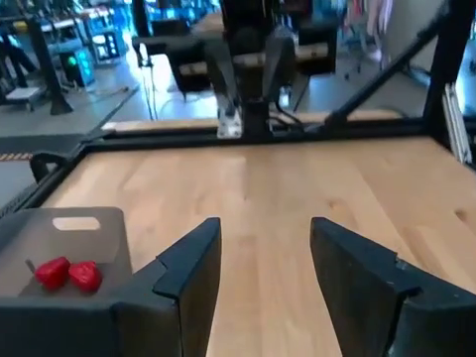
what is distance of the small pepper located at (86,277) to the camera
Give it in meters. 0.351 m
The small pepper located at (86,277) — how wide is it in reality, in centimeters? 3.4 cm
